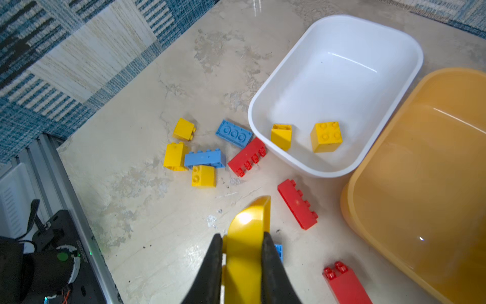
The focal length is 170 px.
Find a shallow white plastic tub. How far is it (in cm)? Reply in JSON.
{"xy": [346, 72], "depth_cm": 31.6}
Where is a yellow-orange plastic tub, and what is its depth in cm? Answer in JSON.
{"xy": [414, 195], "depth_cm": 23.6}
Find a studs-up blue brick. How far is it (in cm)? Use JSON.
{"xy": [230, 132], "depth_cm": 31.7}
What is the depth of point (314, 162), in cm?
27.5
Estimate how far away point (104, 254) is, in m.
0.29
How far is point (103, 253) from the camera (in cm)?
29.6
